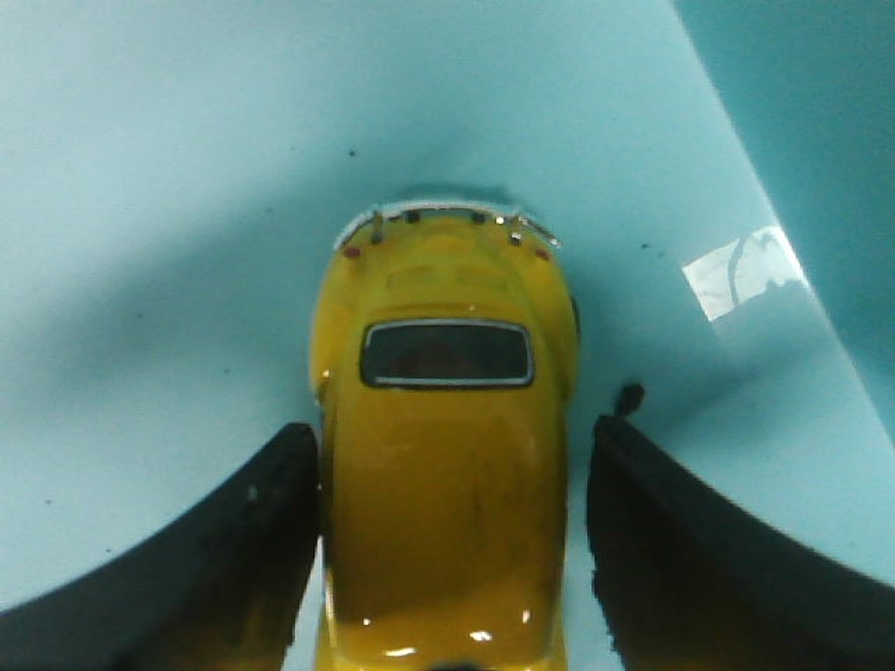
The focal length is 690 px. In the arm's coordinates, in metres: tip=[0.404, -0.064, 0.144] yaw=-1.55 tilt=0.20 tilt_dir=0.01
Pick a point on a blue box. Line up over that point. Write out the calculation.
Blue box: pixel (167, 167)
Spot straight below the gripper: (446, 503)
Gap right in the picture: about -0.053 m
Gap up in the picture: about 0.054 m
Picture right, in the arm's axes = (cos(yaw), sin(yaw)) = (cos(-1.55), sin(-1.55)) = (0.021, -1.000)
Picture up, in the arm's axes = (-sin(yaw), cos(yaw)) = (1.000, 0.021)
Move = gap right * picture right + gap up * picture up = -0.053 * (0.021, -1.000) + 0.054 * (1.000, 0.021) = (0.053, 0.054) m
New position = tip + move = (0.404, -0.064) + (0.053, 0.054) = (0.457, -0.010) m
Distance to move = sqrt(0.053^2 + 0.054^2) = 0.076 m
Lined up already (within 0.02 m)? 0.076 >= 0.02, so no
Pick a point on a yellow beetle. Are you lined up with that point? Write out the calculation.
Yellow beetle: pixel (444, 460)
Spot straight below the gripper: (446, 503)
Gap right in the picture: about -0.001 m
Gap up in the picture: about 0.013 m
Picture right, in the arm's axes = (cos(yaw), sin(yaw)) = (cos(-1.55), sin(-1.55)) = (0.021, -1.000)
Picture up, in the arm's axes = (-sin(yaw), cos(yaw)) = (1.000, 0.021)
Move = gap right * picture right + gap up * picture up = -0.001 * (0.021, -1.000) + 0.013 * (1.000, 0.021) = (0.013, 0.001) m
New position = tip + move = (0.404, -0.064) + (0.013, 0.001) = (0.417, -0.063) m
Distance to move = sqrt(0.013^2 + 0.001^2) = 0.013 m
Lined up (within 0.02 m)? 0.013 < 0.02, so yes
